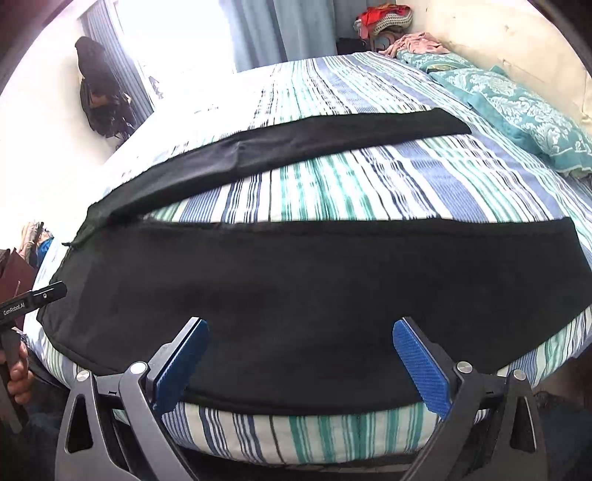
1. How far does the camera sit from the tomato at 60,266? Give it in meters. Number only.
not found
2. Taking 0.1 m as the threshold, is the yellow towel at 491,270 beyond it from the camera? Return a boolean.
not in frame
